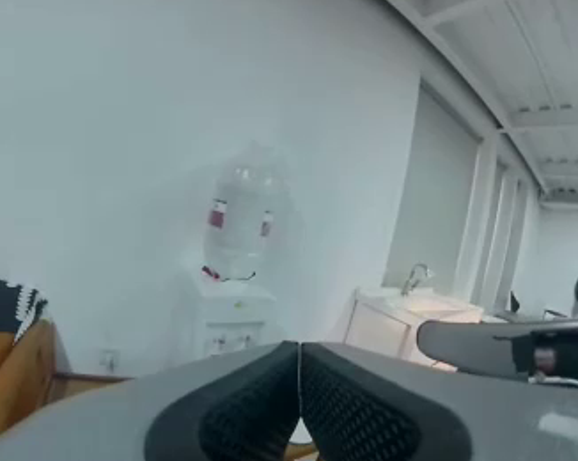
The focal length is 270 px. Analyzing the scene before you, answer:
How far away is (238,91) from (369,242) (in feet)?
3.846

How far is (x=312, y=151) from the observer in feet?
4.472

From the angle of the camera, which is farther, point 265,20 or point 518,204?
point 518,204

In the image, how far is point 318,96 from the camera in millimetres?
1327

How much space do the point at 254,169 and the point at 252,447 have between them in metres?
0.967

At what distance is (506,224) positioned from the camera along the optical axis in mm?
3265

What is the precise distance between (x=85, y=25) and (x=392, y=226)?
2008 millimetres

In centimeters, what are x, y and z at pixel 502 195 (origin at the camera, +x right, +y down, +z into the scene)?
(317.2, -47.5, 330.9)

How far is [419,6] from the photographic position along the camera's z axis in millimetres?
1401

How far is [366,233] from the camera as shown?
164.7 cm

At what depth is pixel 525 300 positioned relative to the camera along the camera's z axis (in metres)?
4.091

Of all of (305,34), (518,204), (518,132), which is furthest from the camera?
(518,204)

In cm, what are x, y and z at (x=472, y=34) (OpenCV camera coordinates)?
(150.9, -159.8, 160.1)

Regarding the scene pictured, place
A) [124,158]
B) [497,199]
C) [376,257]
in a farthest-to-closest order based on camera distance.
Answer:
[497,199] > [376,257] > [124,158]

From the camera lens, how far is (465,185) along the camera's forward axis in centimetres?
261.6

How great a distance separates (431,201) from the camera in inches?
87.53

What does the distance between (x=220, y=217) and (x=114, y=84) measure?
69.7 centimetres

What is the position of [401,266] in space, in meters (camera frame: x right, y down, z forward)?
(0.920, 0.306, 2.091)

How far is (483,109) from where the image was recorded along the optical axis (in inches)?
93.11

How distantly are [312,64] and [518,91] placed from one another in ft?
8.097

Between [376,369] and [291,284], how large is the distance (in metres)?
1.352

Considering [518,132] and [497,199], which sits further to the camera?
[497,199]

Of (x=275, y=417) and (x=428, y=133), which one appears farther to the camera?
(x=428, y=133)
